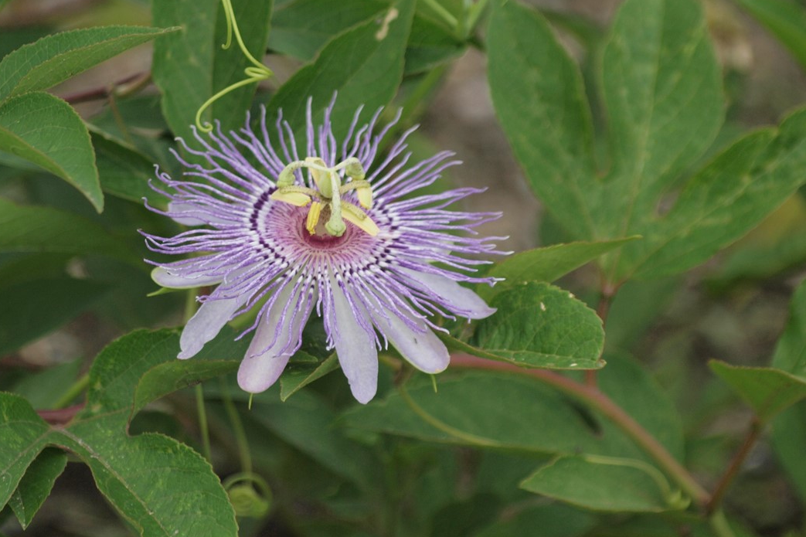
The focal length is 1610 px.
> Who's closer to the camera, the reddish vine stem @ (x=603, y=410) or the white flower petal @ (x=354, y=349)?
white flower petal
